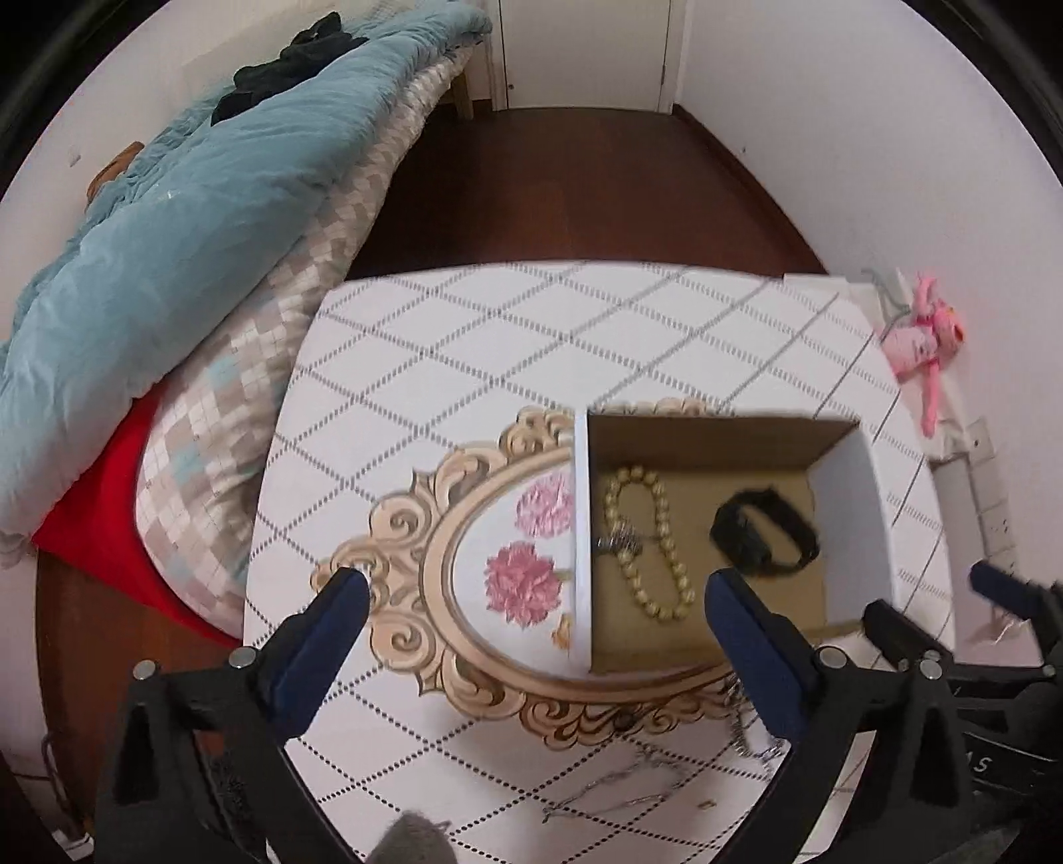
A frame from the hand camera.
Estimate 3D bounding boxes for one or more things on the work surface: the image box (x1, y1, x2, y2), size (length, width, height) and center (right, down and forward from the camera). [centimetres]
- white cardboard box: [569, 412, 894, 673], [19.5, 12.2, 7.0], [11.6, 5.7, 19.5] cm

